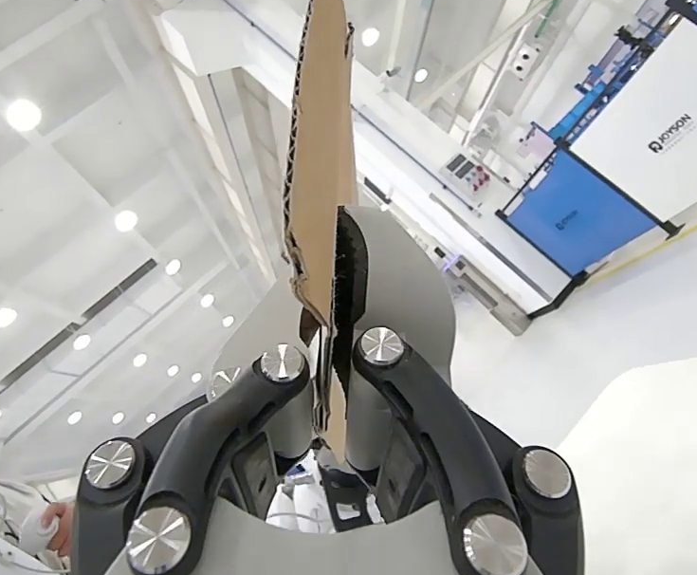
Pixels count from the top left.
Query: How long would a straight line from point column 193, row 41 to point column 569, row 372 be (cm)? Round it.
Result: ~323 centimetres
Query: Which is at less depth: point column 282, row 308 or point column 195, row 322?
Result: Point column 282, row 308
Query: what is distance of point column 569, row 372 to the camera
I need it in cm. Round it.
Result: ~291 centimetres
